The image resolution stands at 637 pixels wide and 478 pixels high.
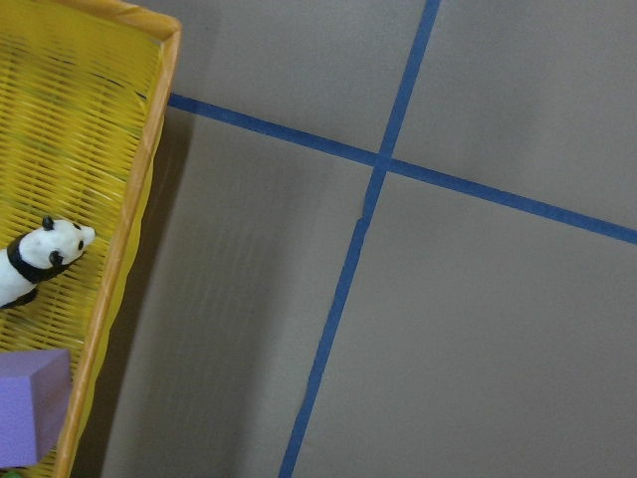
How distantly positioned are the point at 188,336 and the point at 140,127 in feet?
0.53

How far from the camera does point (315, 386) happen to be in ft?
1.18

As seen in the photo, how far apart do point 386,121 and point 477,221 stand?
10.1cm

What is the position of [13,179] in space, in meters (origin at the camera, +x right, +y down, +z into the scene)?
(-0.230, -0.043, 0.344)

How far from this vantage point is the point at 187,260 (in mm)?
353

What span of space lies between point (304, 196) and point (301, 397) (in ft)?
0.51

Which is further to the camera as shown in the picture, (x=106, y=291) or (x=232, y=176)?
(x=232, y=176)

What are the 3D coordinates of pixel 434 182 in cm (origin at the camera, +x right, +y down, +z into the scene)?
(8.6, -4.1, 34.5)

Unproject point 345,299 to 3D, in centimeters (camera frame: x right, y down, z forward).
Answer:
(2.0, 4.7, 35.3)

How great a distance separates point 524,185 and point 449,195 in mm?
55

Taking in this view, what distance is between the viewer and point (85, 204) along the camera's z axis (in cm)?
34.3

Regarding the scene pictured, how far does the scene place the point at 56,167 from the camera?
0.34 m

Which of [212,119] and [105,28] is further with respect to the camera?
[212,119]

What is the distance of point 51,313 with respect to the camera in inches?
13.86

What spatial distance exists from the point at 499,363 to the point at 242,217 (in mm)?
226

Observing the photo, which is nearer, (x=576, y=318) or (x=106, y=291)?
(x=106, y=291)

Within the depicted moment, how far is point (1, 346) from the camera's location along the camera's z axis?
0.35 metres

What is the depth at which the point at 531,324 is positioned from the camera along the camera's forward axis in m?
0.35

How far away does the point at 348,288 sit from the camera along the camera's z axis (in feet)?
1.16

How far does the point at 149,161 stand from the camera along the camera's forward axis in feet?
0.92

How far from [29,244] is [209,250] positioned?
117mm
